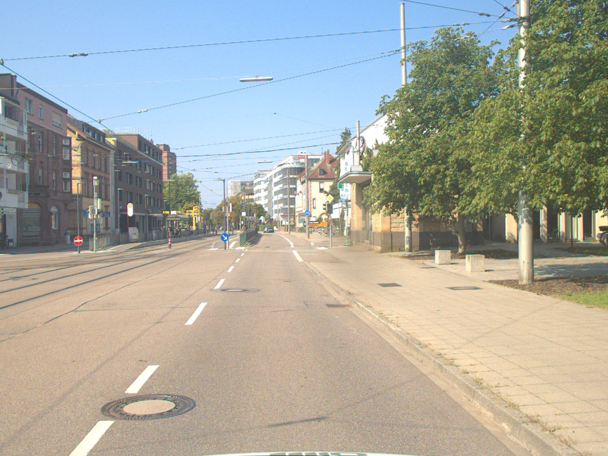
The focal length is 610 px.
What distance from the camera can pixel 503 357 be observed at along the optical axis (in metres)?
6.86

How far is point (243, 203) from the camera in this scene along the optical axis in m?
53.5

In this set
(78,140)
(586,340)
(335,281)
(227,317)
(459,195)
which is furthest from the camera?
(78,140)

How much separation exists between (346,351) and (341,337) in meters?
0.98

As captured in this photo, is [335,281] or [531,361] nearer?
[531,361]

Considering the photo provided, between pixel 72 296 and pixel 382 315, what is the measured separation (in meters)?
8.41

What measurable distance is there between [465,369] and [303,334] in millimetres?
3306

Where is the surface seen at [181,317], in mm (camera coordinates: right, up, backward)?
(-2190, -1523, -10927)

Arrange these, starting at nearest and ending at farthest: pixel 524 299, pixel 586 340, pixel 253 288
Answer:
pixel 586 340
pixel 524 299
pixel 253 288

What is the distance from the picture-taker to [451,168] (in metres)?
24.0

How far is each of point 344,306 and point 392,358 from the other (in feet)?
17.6

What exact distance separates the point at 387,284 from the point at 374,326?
6.03 m

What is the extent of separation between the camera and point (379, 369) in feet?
22.5

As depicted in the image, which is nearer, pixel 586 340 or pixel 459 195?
pixel 586 340

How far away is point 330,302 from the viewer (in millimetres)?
13487

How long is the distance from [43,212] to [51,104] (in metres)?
12.7

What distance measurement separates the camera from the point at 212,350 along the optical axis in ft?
25.6

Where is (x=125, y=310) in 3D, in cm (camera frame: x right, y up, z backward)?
(-354, -155, -1206)

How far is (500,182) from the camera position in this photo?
55.0ft

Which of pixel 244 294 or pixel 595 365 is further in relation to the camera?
pixel 244 294

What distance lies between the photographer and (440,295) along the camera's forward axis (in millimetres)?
13165

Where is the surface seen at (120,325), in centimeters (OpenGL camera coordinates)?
(-306, -156, -1014)

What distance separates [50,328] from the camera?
1010cm
